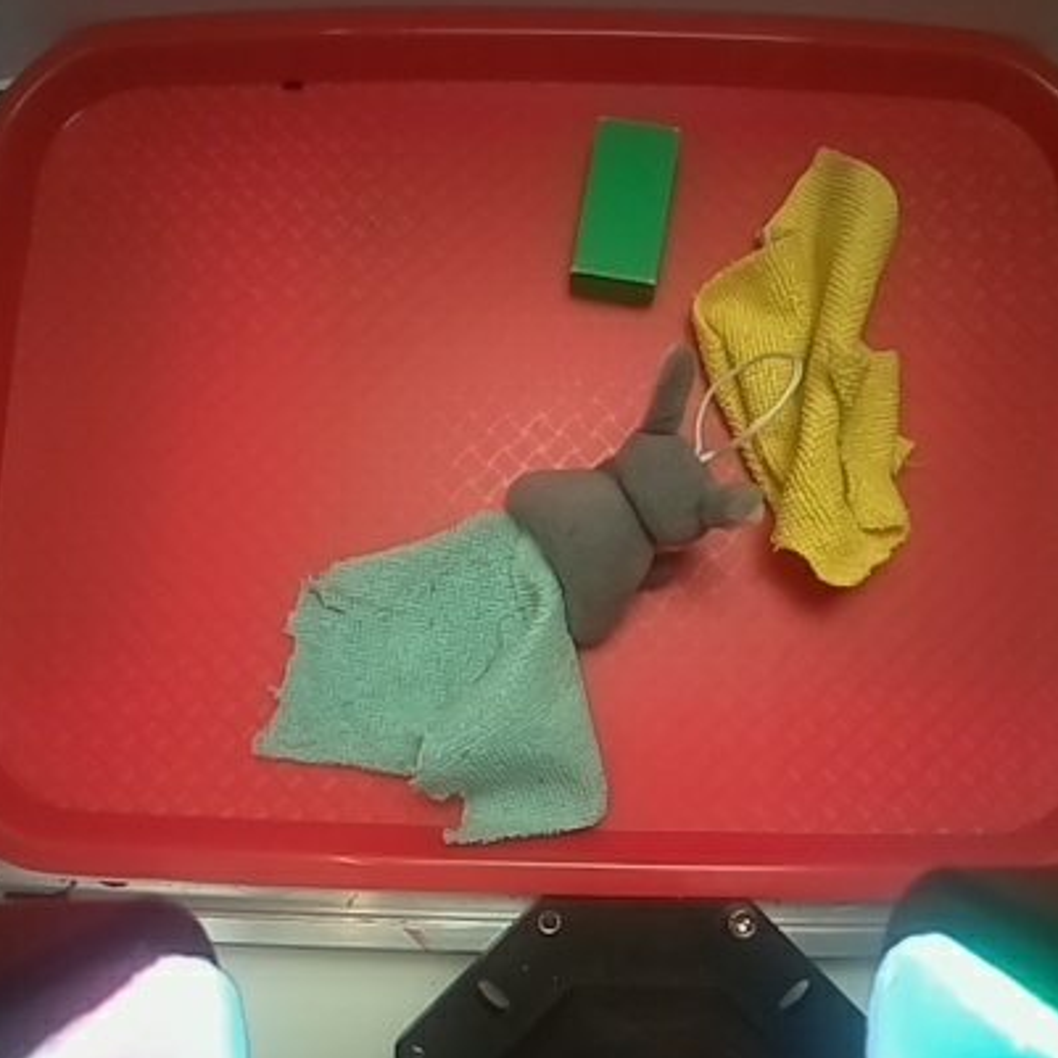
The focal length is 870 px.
[request] Give the depth of the light blue cloth located at (455, 671) relative to the camera. In mm, please. A rough figure will do.
[reply] about 284 millimeters
[request] Give the depth of the gray animal located at (613, 507) relative to the camera. In mm, please. A rough figure will do.
[reply] about 265 millimeters
[request] Give the depth of the red tray located at (207, 302) relative to the camera. In mm, please. A rough figure will do.
[reply] about 306 millimeters
[request] Give the depth of the yellow cloth located at (813, 354) relative to the camera. In mm, please. A rough figure will do.
[reply] about 269 millimeters
